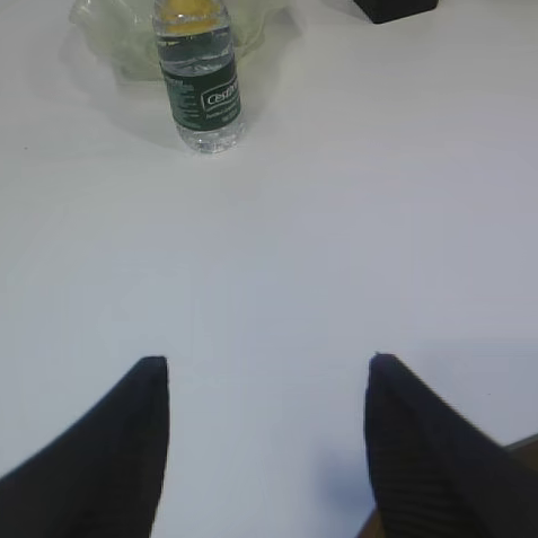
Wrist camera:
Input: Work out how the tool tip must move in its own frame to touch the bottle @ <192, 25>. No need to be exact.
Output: 2 inches to the left, 3 inches up, 13 inches forward
